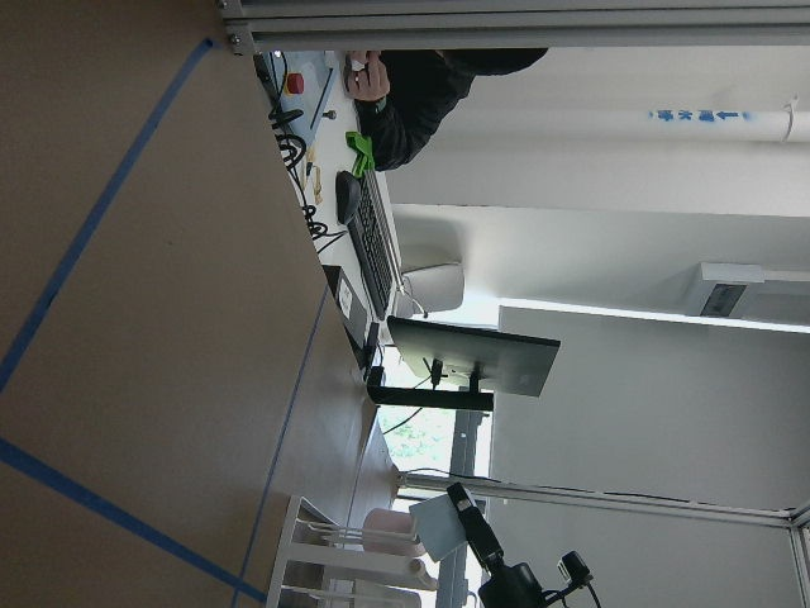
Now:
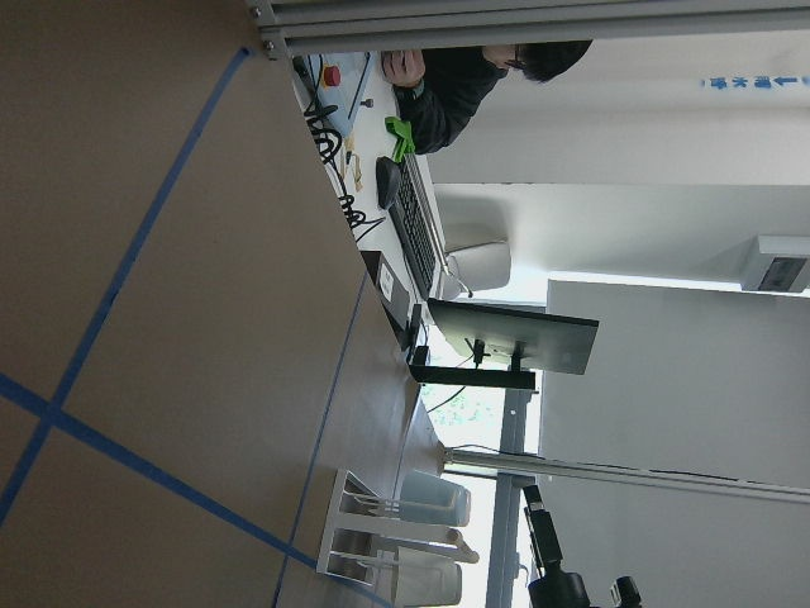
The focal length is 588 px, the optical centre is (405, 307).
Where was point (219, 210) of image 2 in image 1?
[175, 210]
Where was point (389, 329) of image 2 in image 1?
[348, 347]
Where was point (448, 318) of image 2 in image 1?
[408, 337]
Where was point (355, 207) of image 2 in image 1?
[315, 218]
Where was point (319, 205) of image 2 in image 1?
[281, 213]
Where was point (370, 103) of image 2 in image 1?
[332, 114]
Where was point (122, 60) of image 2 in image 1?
[72, 34]
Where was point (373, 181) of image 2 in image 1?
[333, 195]
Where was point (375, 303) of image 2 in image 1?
[335, 319]
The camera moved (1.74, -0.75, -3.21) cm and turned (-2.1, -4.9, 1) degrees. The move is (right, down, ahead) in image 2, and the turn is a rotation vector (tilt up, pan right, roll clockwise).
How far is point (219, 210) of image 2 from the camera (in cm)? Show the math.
Match in image 1: (175, 210)
Lens distortion: small
Corrected for the turn = (175, 210) rotated by (2.1, 4.9, -1) degrees = (228, 194)
Shift in y = 194 - 210 = -16 px
Pixels from centre = 194 - 307 = -113 px
Depth = (focal length × move down - pixels from centre × move ahead) / shift = (588 × (-0.75) - (-113) × (-3.21)) / (-16) = (-441 - 362.73) / (-16) = -803.73 / (-16) = 50.2 cm
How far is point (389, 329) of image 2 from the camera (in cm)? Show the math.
Match in image 1: (348, 347)
Lens distortion: small
Corrected for the turn = (348, 347) rotated by (2.1, 4.9, -1) degrees = (399, 326)
Shift in x = 399 - 389 = 10 px
Pixels from centre = 399 - 405 = -6 px
Depth = (focal length × move right - pixels from centre × move ahead) / shift = (588 × 1.74 - (-6) × (-3.21)) / 10 = (1023.12 - 19.26) / 10 = 1003.86 / 10 = 100.4 cm
